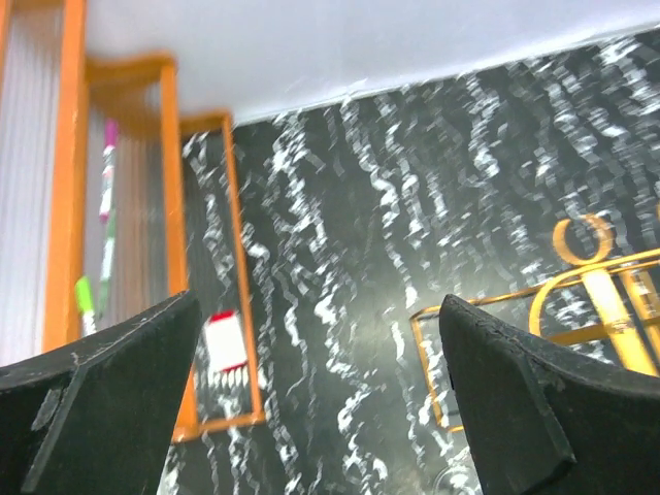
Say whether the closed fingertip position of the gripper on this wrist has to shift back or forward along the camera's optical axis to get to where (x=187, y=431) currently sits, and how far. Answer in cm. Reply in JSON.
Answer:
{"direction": "forward", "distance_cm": 24.4}

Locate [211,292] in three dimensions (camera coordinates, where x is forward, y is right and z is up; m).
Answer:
(0.603, -0.165, -0.063)

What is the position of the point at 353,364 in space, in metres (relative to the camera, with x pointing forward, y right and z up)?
(0.563, 0.043, -0.159)

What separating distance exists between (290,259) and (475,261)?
0.276 meters

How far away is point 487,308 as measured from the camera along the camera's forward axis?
575mm

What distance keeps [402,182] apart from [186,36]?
37.5 centimetres

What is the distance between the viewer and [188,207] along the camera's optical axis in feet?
2.125

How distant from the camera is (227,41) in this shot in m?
0.564

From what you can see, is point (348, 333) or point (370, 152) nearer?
point (348, 333)

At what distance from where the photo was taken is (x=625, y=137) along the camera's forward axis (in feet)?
2.115

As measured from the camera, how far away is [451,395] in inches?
21.38

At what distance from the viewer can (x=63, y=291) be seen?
30.8 centimetres

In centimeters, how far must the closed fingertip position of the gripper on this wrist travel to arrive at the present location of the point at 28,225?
41.0

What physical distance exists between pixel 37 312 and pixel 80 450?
41.8 centimetres

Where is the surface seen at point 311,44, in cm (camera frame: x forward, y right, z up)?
(60.3, -1.6, 30.8)

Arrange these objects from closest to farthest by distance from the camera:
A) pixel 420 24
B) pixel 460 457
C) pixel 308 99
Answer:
pixel 460 457
pixel 420 24
pixel 308 99

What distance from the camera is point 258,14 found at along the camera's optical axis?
1.767 ft

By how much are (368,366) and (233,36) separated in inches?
19.54

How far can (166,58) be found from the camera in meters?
0.556

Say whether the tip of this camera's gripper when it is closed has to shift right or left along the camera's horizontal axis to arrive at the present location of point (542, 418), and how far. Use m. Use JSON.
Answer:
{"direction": "right", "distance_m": 0.045}

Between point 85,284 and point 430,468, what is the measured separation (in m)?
0.479

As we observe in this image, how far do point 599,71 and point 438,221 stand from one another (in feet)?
1.319

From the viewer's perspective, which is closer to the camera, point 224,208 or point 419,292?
point 419,292

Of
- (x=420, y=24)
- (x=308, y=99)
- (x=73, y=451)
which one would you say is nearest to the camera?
(x=73, y=451)

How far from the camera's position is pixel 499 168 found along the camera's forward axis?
0.641 metres

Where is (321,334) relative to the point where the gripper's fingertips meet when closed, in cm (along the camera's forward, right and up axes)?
(42.8, 0.0, -10.1)

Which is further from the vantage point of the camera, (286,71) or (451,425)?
(286,71)
